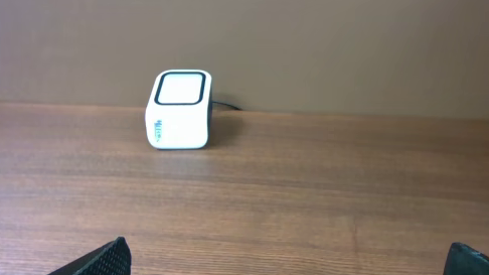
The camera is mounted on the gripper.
Operator check: the white scanner left or right of TCP? Tell me briefly.
Should be left.
How much approach distance remains between the fingertips and the white scanner? Tell me briefly.
It's 38.9 centimetres.
